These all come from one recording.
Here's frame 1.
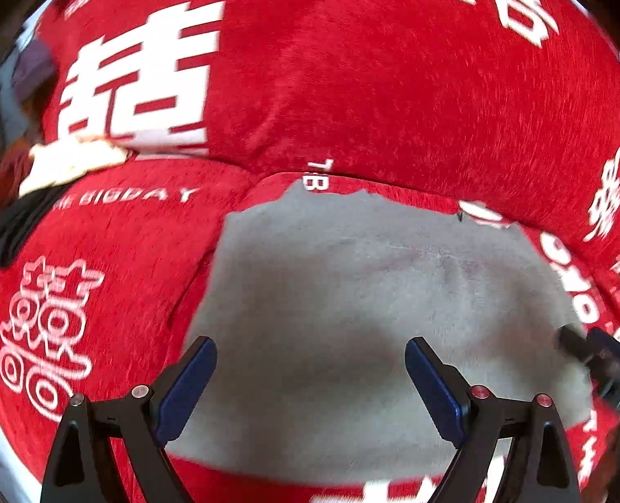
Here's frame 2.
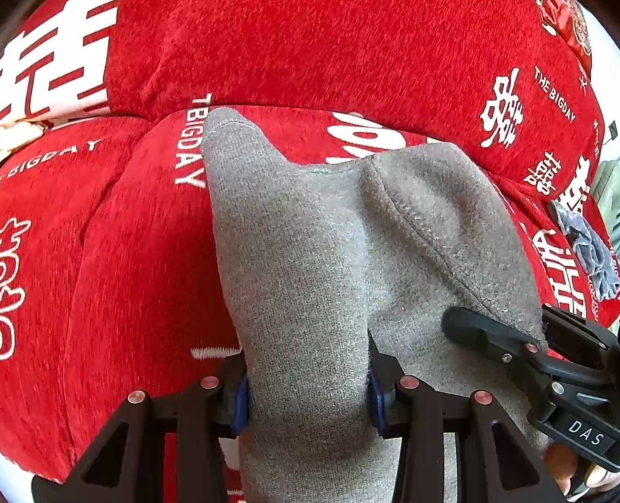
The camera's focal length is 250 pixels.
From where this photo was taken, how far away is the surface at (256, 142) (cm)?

13.1cm

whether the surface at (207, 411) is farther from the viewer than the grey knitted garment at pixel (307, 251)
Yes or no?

No

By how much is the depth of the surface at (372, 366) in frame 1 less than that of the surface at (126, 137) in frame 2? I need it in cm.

12.4cm

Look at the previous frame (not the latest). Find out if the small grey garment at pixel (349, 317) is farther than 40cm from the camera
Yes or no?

No

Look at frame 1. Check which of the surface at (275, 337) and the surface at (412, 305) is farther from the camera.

The surface at (412, 305)

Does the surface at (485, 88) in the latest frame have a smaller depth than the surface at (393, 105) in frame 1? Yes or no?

No

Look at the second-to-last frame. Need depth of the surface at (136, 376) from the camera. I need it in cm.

15.3cm

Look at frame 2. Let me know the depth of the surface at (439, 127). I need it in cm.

39.2cm

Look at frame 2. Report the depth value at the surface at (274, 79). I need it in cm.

29.9cm

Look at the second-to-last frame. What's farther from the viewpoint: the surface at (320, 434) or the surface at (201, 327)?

The surface at (201, 327)

